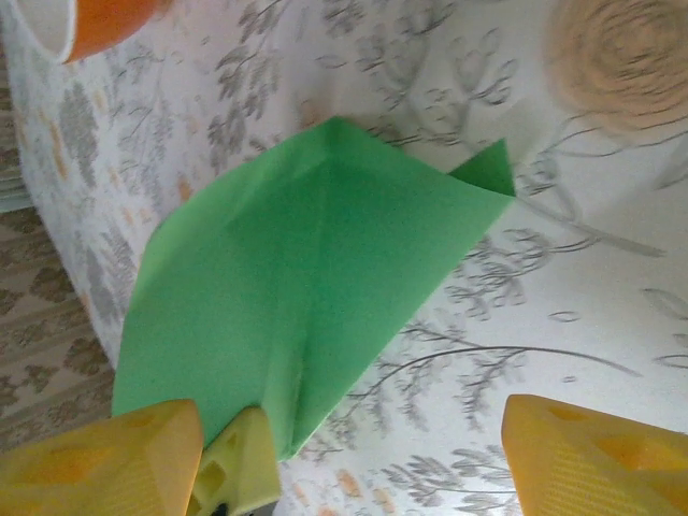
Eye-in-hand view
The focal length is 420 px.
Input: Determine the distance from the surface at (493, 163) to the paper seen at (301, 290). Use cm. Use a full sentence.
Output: The surface at (493, 163) and the paper seen at (301, 290) sit about 9 cm from each other.
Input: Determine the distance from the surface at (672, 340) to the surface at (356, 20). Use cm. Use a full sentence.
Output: The surface at (672, 340) and the surface at (356, 20) sit about 12 cm from each other.
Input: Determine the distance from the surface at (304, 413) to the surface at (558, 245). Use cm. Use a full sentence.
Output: The surface at (304, 413) and the surface at (558, 245) sit about 14 cm from each other.
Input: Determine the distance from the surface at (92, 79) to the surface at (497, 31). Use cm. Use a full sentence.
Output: The surface at (92, 79) and the surface at (497, 31) sit about 32 cm from each other.
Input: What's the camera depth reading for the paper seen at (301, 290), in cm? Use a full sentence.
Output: Along the camera's viewing axis, the paper seen at (301, 290) is 17 cm out.
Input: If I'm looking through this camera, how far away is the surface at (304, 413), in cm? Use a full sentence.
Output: From the look of it, the surface at (304, 413) is 20 cm from the camera.
